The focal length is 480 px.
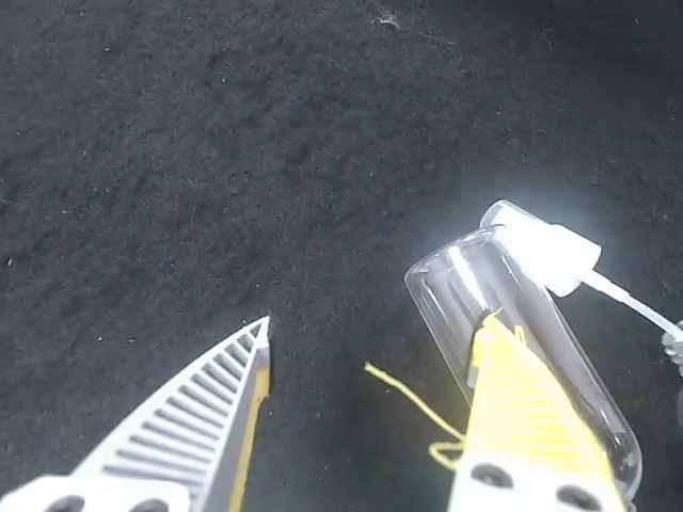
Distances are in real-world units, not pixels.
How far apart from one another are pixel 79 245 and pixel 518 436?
16.2 centimetres

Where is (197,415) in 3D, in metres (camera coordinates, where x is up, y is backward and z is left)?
(-0.031, -0.091, 0.024)

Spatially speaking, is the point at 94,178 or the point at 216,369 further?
the point at 94,178

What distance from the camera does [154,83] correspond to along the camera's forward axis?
0.210 meters

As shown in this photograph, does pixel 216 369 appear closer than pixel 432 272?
Yes

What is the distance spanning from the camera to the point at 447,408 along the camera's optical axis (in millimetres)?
179

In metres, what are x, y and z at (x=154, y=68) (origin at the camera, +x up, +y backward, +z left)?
(0.079, -0.213, 0.076)

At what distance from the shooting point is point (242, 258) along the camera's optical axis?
7.46 inches

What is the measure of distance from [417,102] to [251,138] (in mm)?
82

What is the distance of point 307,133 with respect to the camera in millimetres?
215

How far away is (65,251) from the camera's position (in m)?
0.181

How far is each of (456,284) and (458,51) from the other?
5.75 inches

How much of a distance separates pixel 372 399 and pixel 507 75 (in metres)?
0.175

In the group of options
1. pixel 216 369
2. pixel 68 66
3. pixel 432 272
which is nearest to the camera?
pixel 216 369

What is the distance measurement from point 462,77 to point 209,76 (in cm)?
12.2

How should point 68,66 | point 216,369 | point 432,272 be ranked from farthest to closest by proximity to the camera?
point 68,66, point 432,272, point 216,369

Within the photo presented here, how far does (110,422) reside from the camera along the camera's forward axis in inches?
6.45

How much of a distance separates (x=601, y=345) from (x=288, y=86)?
0.173 m

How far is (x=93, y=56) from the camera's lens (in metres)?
0.211

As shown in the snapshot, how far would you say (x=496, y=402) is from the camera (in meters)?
0.098

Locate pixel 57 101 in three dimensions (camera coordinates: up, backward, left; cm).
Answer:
(6.1, -20.0, 11.2)

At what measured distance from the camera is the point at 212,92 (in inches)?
8.40
